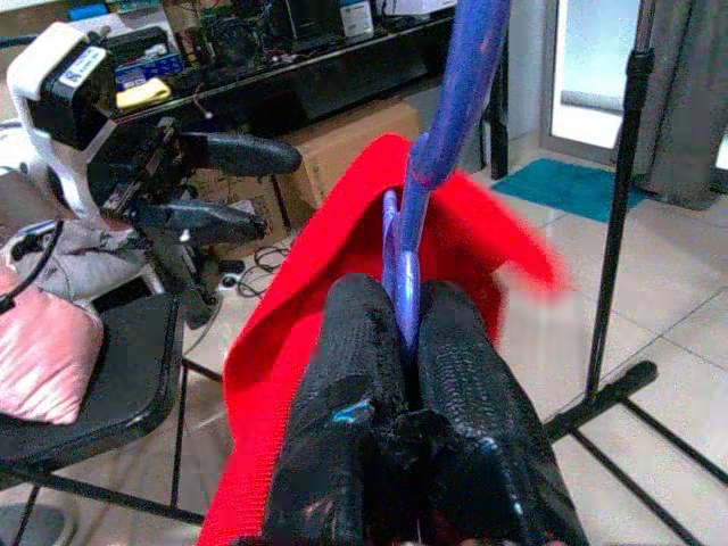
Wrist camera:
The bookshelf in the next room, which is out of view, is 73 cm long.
Query: Give me the range from the camera to the spot at pixel column 84, row 182.
Result: approximately 259 millimeters
Query: Find the distance between the spot at pixel column 104, row 358 and the camera.
Result: approximately 887 millimeters
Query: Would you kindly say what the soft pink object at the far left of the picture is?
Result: It appears to be a pink cushion or pillow.
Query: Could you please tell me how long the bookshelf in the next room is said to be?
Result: 73 cm long
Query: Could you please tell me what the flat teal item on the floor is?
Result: It is a small rug or mat.
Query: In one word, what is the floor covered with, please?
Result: Tiles
Query: Distance to the spot at pixel column 178, row 145 exceeds distance to the spot at column 454, row 115 by how much?
Result: approximately 234 millimeters
Query: Estimate the distance that separates the spot at pixel column 705, row 50 and the spot at pixel column 104, row 358.
Result: approximately 1597 millimeters
